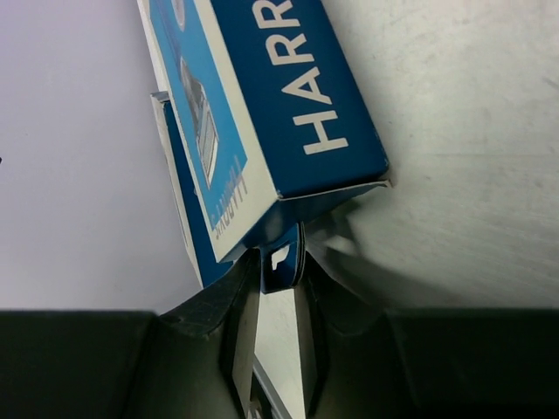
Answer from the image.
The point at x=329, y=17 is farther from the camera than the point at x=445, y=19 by 3.3cm.
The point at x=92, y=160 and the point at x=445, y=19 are 66.2cm apart.
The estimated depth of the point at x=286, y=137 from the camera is 8.4cm.
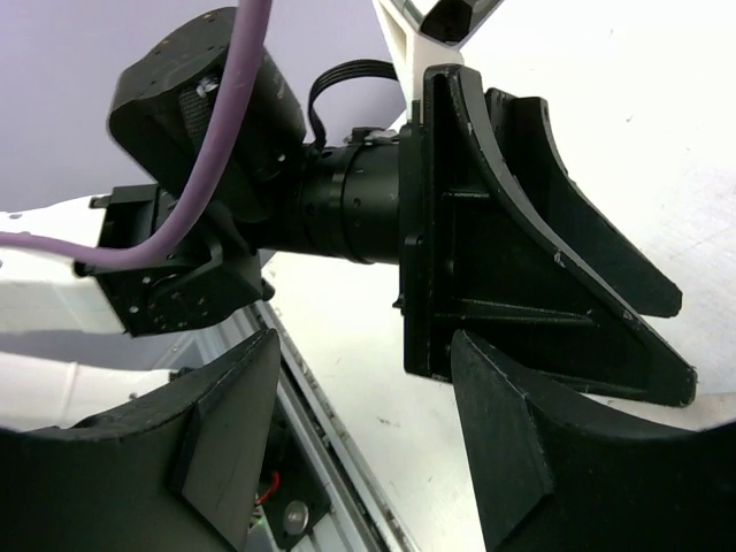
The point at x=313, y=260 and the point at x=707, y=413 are 44.3cm apart.
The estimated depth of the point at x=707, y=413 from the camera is 30.1cm.
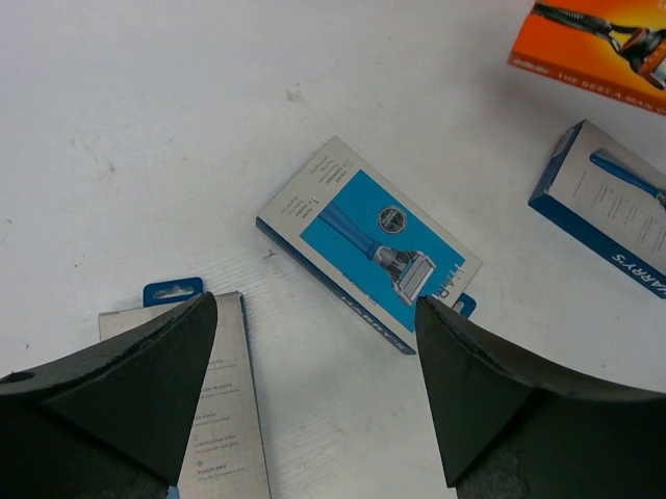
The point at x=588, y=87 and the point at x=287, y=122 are 27.2cm apart.
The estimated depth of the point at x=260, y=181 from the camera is 40.5cm.
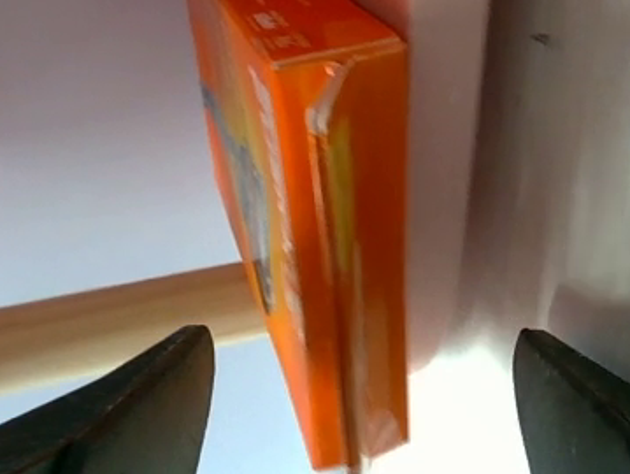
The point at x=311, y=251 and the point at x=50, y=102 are 20.4cm apart.
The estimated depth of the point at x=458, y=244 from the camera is 16.2cm.
